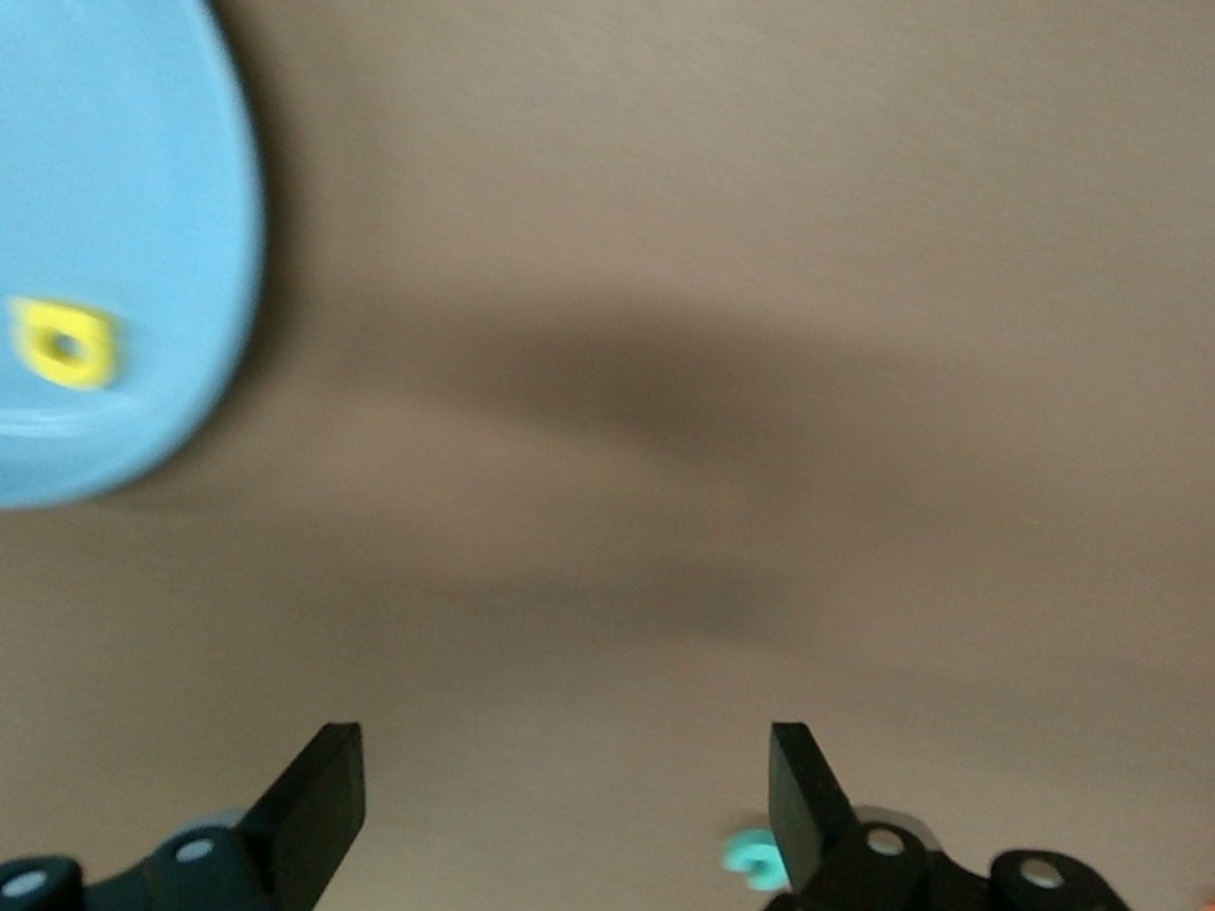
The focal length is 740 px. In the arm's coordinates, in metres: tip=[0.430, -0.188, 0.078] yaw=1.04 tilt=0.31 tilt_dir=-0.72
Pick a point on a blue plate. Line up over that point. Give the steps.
Blue plate: pixel (133, 217)
Going straight down, the gripper lands at: (597, 549)
Error right in the image ≈ -0.131 m
Error up in the image ≈ 0.108 m
Image right, in the arm's axes = (cos(yaw), sin(yaw)) = (cos(1.04), sin(1.04)) = (0.506, 0.862)
Image up, in the arm's axes = (-sin(yaw), cos(yaw)) = (-0.862, 0.506)
Move = error right × image right + error up × image up = -0.131 × (0.506, 0.862) + 0.108 × (-0.862, 0.506) = (-0.159, -0.058) m
Goal = tip + move = (0.430, -0.188) + (-0.159, -0.058) = (0.271, -0.246) m
Length of the move = √((-0.159)² + (-0.058)²) = 0.169 m
Lined up before moving (within 0.02 m)? 0.169 ≥ 0.02, so no
